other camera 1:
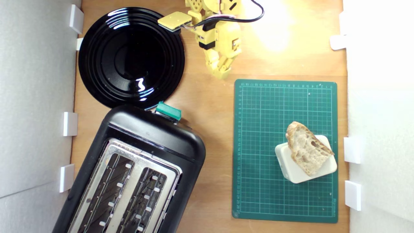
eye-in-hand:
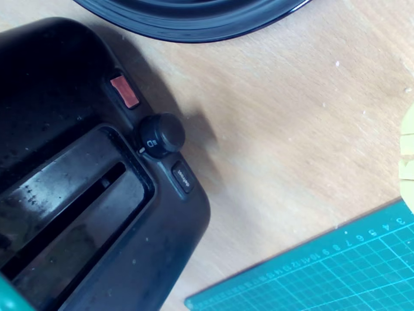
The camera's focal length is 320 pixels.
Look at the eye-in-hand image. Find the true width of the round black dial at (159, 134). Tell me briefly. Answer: I'd say 38 millimeters.
